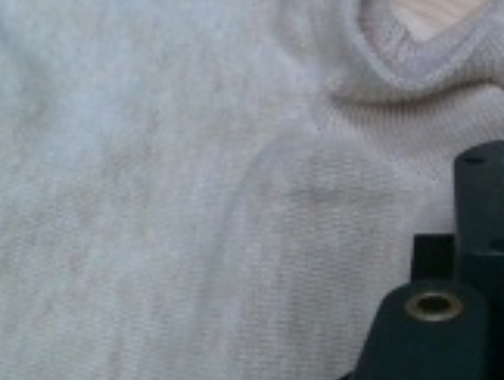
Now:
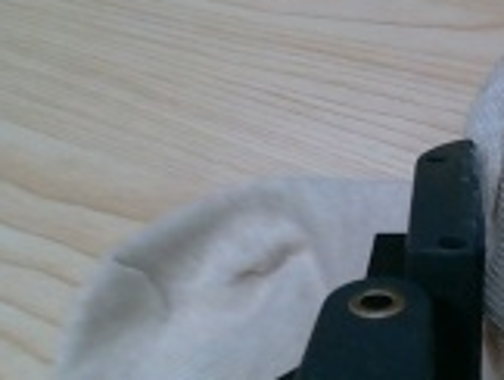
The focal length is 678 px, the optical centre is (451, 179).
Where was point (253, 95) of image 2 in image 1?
out of view
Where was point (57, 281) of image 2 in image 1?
out of view
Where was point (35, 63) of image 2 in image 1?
out of view
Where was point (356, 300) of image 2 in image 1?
on the gripper
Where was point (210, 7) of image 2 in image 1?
out of view
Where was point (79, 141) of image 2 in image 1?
out of view
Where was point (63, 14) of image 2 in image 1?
out of view
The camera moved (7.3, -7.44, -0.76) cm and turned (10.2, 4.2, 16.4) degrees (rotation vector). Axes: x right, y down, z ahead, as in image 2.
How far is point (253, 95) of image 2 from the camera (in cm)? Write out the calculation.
In image 1: out of view, so can't triangulate
Estimated depth ≈ 21.4 cm
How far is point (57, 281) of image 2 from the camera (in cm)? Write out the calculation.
In image 1: out of view, so can't triangulate
Estimated depth ≈ 17.8 cm
